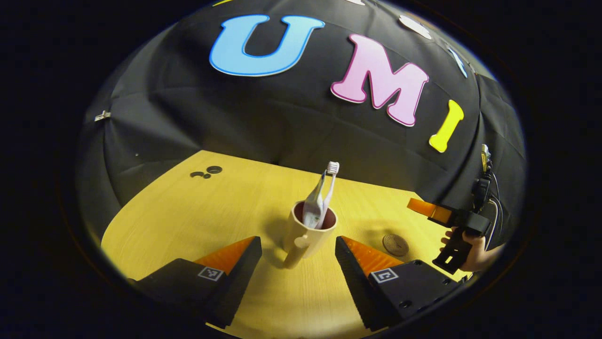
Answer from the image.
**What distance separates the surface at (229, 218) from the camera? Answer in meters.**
0.27 m

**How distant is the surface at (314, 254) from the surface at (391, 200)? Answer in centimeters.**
43 cm

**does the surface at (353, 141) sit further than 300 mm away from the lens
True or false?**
True

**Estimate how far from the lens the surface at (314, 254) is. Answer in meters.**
0.24 m

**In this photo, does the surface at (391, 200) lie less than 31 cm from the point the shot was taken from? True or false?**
False

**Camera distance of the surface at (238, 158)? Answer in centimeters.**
53 cm

